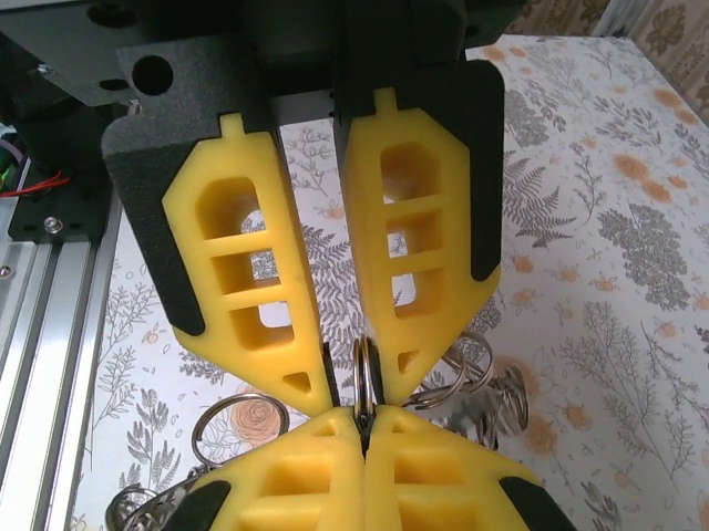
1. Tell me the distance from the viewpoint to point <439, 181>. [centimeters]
Approximately 8.0 centimeters
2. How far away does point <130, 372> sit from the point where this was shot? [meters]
Approximately 0.311 meters
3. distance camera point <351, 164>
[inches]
Approximately 3.1 inches
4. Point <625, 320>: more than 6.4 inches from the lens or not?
Yep
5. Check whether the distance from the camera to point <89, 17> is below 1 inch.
Nope
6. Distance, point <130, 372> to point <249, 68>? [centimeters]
Approximately 30.2 centimeters
